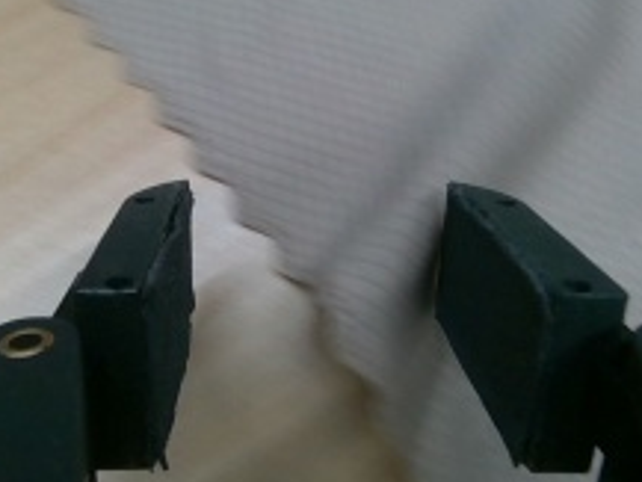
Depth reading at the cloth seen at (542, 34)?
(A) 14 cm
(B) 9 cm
A
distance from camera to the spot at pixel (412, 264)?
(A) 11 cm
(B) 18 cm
A
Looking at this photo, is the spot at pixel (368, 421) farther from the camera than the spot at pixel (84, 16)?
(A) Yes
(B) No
B
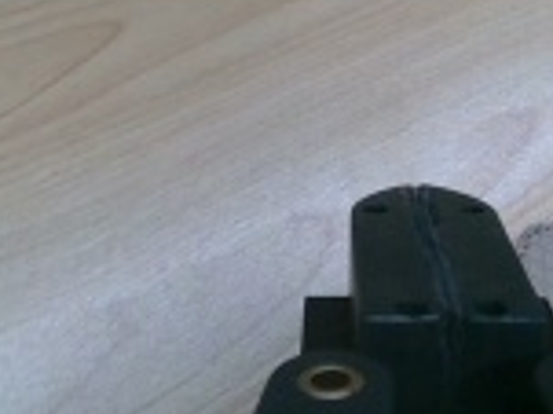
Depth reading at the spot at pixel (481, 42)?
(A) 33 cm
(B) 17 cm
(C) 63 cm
B
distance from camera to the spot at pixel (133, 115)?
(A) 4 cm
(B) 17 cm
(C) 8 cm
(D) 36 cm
B
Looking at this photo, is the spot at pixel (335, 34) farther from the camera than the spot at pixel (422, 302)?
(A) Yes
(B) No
A
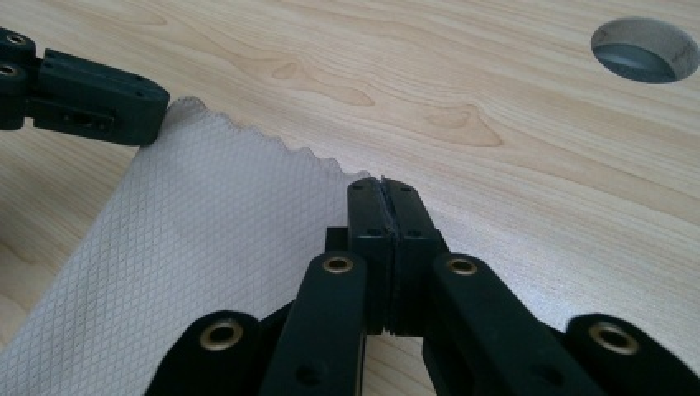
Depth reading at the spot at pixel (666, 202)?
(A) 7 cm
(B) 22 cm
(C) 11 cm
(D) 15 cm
D
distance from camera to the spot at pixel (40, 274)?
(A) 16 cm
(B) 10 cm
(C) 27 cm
A
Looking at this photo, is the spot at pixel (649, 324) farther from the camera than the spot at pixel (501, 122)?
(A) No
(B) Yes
A
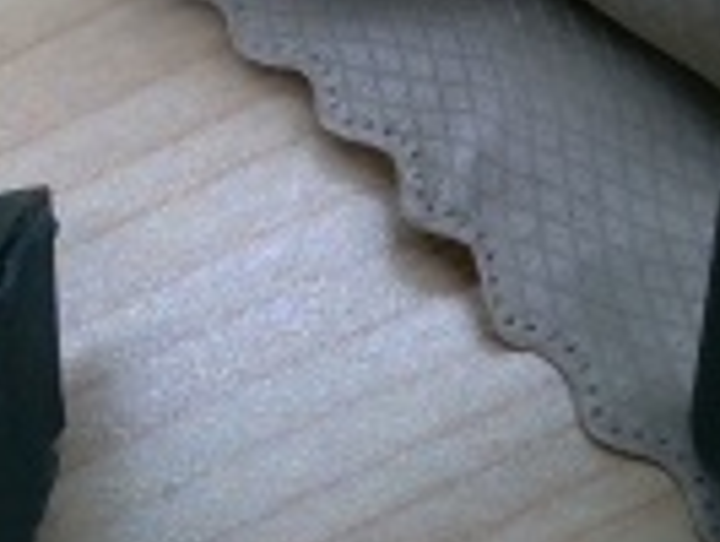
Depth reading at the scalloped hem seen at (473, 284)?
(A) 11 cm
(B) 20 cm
A
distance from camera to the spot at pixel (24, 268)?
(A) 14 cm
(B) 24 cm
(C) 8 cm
C
